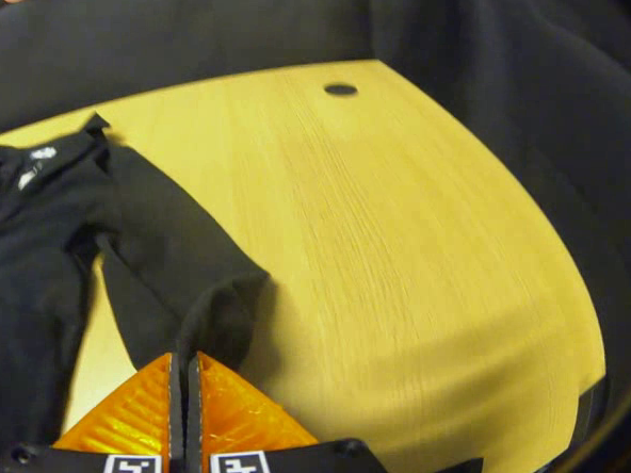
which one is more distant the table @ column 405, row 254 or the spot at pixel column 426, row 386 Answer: table @ column 405, row 254
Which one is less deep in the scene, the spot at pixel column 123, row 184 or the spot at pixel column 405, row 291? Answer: spot at pixel column 405, row 291
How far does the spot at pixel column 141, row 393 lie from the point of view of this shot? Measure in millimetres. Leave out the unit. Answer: 95
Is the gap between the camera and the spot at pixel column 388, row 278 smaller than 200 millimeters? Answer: no
